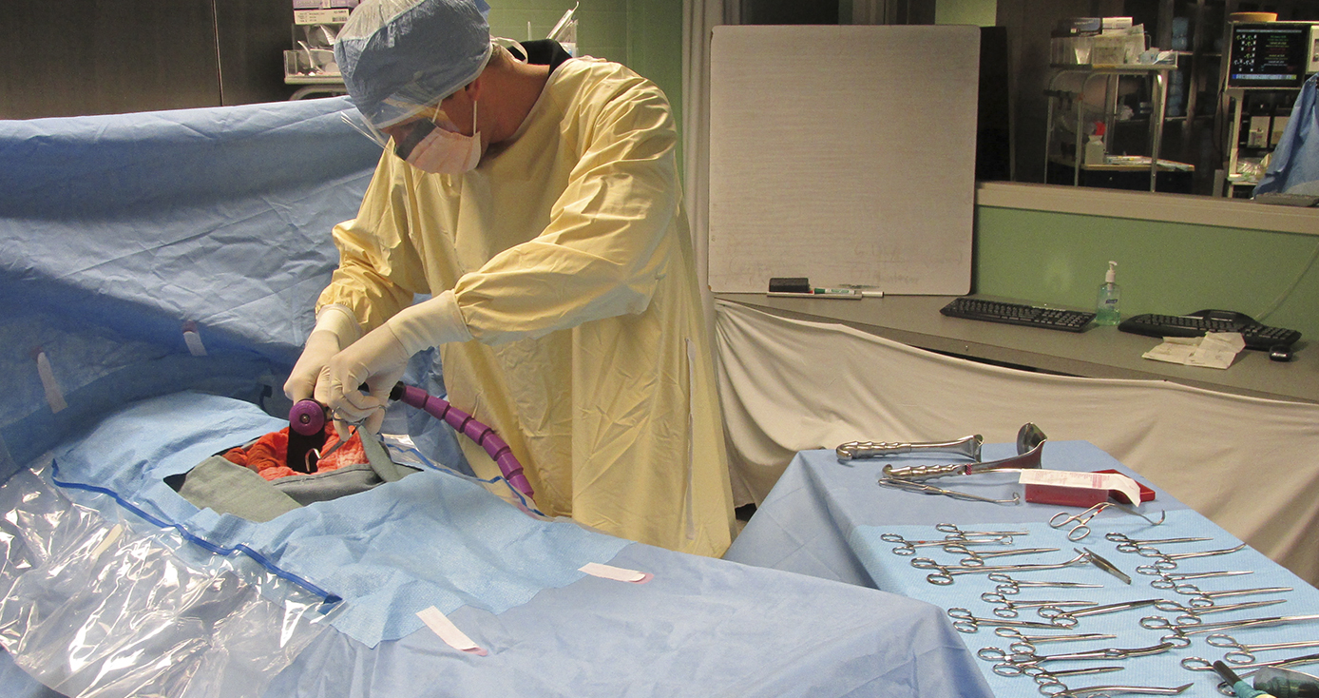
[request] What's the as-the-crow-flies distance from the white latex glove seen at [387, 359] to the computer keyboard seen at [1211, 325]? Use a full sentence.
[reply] The white latex glove seen at [387, 359] and the computer keyboard seen at [1211, 325] sit about 190.2 cm from each other.
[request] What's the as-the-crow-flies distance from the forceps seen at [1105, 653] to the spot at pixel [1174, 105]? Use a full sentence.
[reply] The forceps seen at [1105, 653] and the spot at pixel [1174, 105] sit about 196.2 cm from each other.
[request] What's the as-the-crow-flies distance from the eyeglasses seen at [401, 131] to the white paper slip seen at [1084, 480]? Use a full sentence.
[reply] The eyeglasses seen at [401, 131] and the white paper slip seen at [1084, 480] sit about 111.8 cm from each other.
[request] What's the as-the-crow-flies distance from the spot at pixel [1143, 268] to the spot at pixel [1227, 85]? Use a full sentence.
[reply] The spot at pixel [1143, 268] and the spot at pixel [1227, 85] sit about 46.0 cm from each other.
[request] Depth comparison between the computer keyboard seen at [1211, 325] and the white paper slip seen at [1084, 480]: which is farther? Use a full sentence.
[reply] Comparing the white paper slip seen at [1084, 480] and the computer keyboard seen at [1211, 325], the more distant object is the computer keyboard.
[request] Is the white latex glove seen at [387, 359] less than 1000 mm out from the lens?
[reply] no
